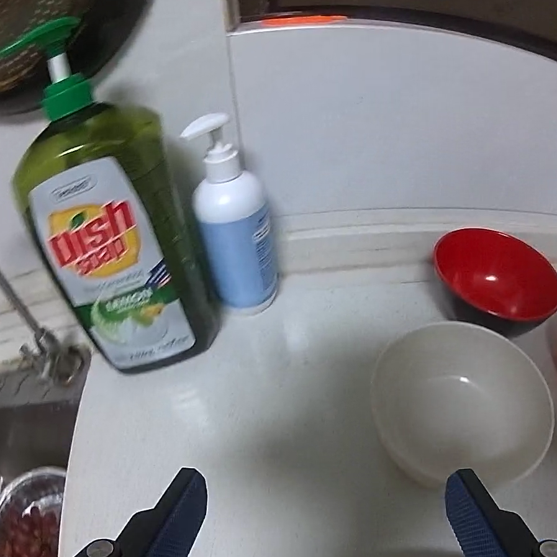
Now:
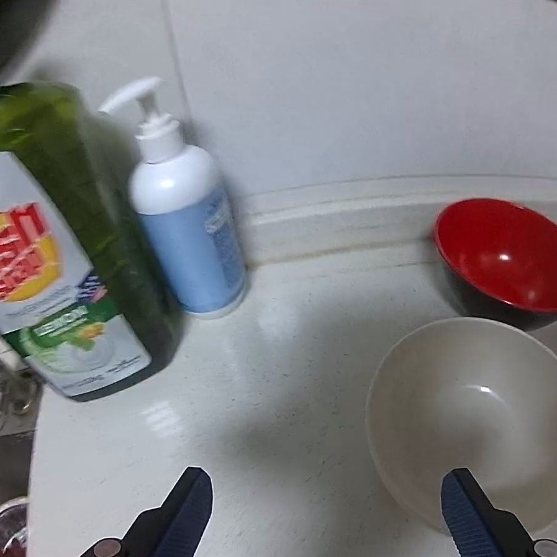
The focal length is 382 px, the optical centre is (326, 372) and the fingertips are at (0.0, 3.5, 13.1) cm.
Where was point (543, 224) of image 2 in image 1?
[526, 251]
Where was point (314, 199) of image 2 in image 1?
[337, 222]
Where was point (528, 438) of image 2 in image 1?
[503, 423]
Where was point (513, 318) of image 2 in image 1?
[496, 325]
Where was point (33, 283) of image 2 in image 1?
[113, 265]
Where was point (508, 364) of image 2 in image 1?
[489, 362]
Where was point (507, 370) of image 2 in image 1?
[488, 367]
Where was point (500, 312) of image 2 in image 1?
[485, 320]
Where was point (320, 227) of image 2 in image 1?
[341, 246]
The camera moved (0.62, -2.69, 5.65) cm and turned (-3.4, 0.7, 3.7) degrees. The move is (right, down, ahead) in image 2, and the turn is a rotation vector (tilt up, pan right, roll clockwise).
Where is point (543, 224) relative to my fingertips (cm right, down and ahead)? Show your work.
Same point in image 1: (526, 251)
Lens distortion: too large to triangulate
Depth by eye ≈ 25.0 cm
Right of the camera ≈ 17.2 cm
Down from the camera ≈ -11.7 cm
Offset = (right, down, depth) - fingertips = (17.2, -11.7, 25.0) - (0.0, 3.5, 13.1) = (17.2, -15.2, 11.9) cm
If I closed now, would that point be between the fingertips? no
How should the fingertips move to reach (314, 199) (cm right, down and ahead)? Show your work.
Same point in image 1: (337, 222)
Lens distortion: too large to triangulate
Depth by eye ≈ 28.4 cm
Right of the camera ≈ -1.0 cm
Down from the camera ≈ -13.9 cm
Offset = (right, down, depth) - fingertips = (-1.0, -13.9, 28.4) - (0.0, 3.5, 13.1) = (-1.0, -17.4, 15.3) cm
If I closed now, would that point be between the fingertips? no
